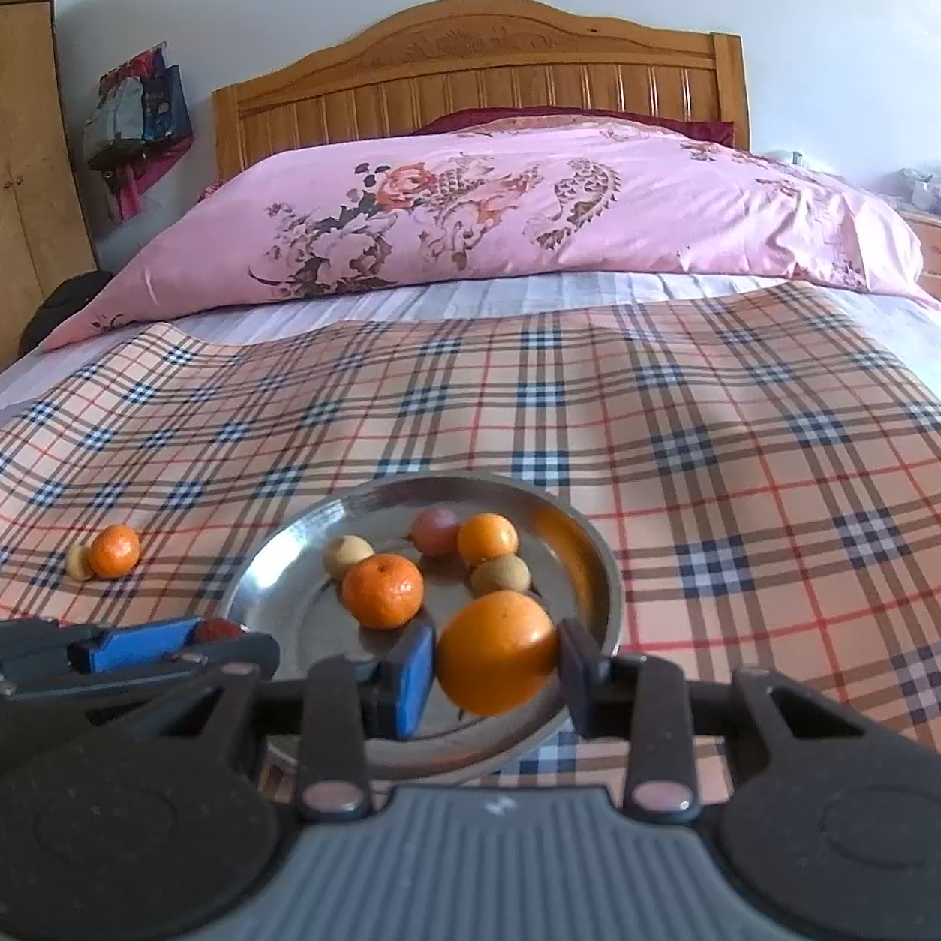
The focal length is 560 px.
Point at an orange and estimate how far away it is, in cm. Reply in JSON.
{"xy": [496, 654], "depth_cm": 12.8}
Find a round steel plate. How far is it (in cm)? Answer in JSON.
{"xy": [284, 593], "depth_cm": 31.3}
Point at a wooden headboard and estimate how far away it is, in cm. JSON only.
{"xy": [429, 61], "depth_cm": 151.4}
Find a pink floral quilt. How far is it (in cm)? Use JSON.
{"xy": [512, 196], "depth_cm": 78.3}
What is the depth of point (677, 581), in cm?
29.9
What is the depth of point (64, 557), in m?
0.372
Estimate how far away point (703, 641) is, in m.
0.266
